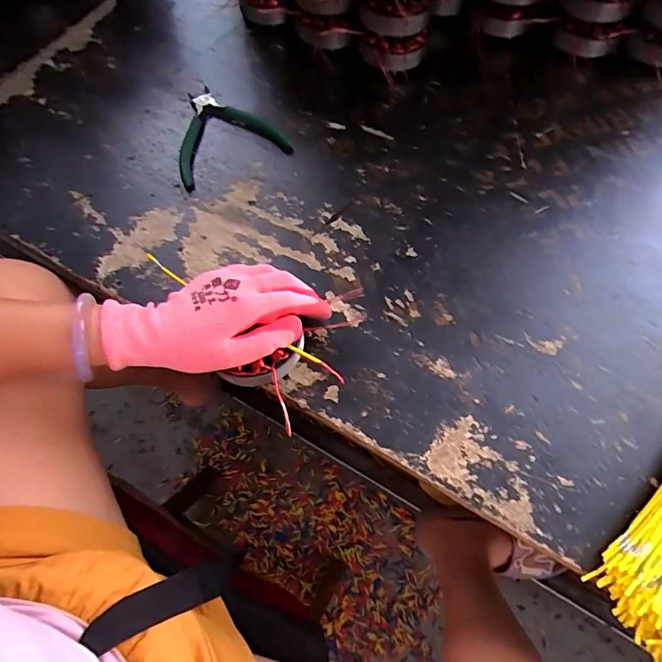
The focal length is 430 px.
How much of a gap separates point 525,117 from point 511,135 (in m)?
0.038

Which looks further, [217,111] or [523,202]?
[217,111]

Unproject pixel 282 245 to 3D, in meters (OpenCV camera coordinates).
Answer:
(-0.051, -0.091, 0.452)

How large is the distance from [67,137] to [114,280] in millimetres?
238

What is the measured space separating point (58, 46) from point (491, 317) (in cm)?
69.6

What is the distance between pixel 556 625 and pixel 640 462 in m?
0.611

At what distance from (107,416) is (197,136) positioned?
705 millimetres

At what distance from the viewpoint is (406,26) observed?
1.662 feet

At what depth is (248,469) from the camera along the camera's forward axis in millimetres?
899

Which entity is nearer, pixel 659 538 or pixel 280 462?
pixel 659 538

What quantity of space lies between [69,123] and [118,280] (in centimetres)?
25.8

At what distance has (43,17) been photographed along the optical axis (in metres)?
0.713

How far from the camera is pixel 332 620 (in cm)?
78.7

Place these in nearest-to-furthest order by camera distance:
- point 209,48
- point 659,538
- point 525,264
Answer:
point 659,538, point 525,264, point 209,48

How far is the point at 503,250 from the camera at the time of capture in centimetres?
44.5

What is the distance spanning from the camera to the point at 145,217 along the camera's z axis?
46.5cm

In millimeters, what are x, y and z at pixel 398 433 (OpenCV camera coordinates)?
(58, 88, 365)

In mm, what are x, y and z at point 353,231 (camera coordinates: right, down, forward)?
(24, -106, 454)

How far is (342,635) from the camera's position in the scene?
776 millimetres

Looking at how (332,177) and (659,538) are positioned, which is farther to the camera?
(332,177)

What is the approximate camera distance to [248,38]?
0.603 m

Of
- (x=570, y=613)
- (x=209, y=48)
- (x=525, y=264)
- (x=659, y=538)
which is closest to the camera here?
(x=659, y=538)

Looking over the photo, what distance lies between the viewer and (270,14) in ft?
1.910
